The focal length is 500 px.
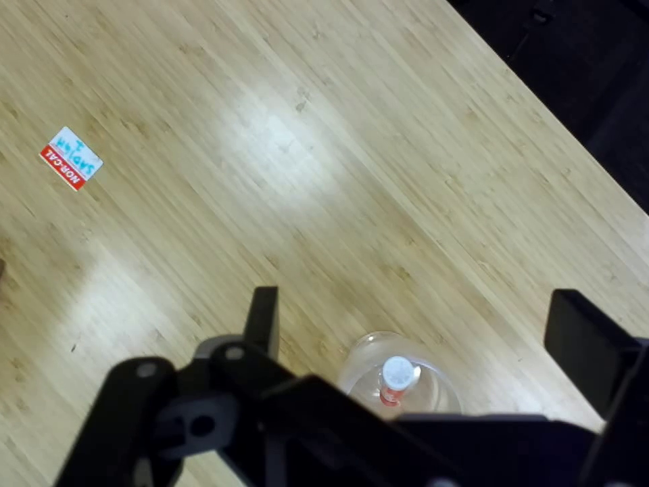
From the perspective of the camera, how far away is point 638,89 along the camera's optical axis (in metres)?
1.197

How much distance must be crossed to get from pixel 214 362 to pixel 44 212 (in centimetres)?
42.6

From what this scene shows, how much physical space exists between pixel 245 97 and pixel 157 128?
0.283ft

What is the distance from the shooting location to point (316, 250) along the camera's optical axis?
0.450 m

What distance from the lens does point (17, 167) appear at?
46.2 cm

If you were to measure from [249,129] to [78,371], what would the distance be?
276mm

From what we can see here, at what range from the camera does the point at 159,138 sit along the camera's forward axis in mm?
455

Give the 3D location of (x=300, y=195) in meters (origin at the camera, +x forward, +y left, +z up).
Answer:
(0.450, 0.022, 0.044)

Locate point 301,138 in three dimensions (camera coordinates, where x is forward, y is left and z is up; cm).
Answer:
(45.0, 2.1, 9.5)

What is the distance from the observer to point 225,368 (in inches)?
4.30

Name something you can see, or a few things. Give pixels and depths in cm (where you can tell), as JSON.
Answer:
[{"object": "tabletop", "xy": [174, 122], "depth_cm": 45.4}, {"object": "glass", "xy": [435, 391]}, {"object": "marker", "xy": [397, 377], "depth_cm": 28.9}]

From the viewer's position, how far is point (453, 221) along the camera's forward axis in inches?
17.50

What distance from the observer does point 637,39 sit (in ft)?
3.936

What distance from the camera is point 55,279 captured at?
462mm

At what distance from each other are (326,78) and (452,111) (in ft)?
0.384
